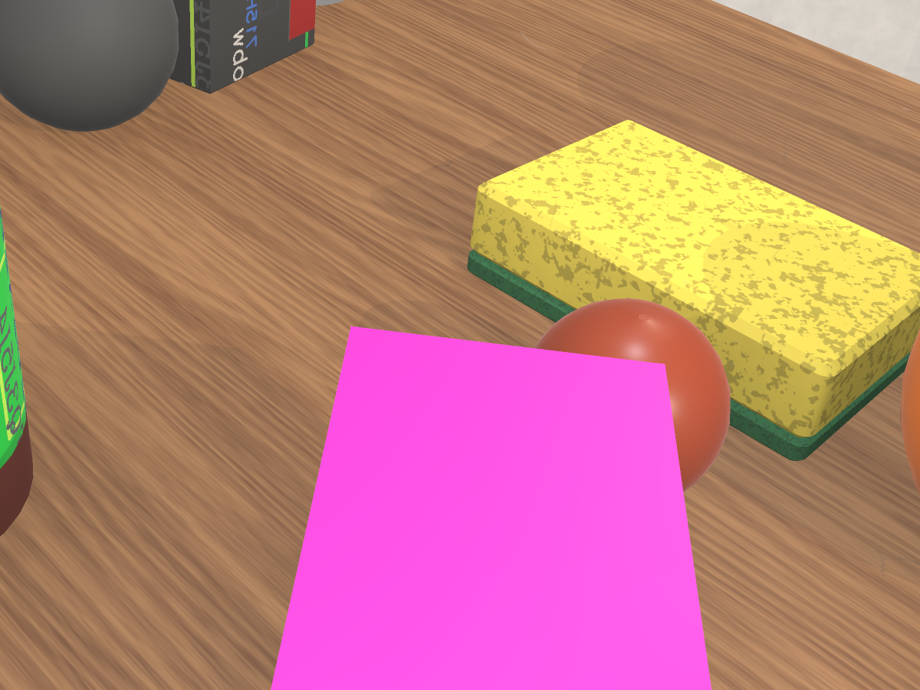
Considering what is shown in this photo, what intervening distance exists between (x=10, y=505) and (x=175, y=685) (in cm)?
5.1

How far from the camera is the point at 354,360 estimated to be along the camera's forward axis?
0.174m

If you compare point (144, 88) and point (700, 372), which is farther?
point (144, 88)

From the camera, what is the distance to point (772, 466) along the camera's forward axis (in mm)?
269

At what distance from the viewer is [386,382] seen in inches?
6.74

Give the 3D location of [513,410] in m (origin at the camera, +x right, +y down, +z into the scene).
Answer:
(0.007, 0.009, 0.169)

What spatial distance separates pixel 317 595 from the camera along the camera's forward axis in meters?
0.138

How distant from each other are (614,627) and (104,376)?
16.4 cm

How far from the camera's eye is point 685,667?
13.5 cm

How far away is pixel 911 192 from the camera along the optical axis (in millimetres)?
387

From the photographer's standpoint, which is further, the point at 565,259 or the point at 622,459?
the point at 565,259

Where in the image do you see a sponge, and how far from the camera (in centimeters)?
(715, 263), 28.5 centimeters

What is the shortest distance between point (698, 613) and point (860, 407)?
6.29 inches

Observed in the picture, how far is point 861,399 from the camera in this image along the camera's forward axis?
284 millimetres

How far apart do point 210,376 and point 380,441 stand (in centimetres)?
12.1

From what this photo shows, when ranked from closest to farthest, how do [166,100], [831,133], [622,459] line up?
1. [622,459]
2. [166,100]
3. [831,133]

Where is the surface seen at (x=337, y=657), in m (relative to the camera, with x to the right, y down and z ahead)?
(-0.013, 0.034, 0.131)

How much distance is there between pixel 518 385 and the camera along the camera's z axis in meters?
0.174
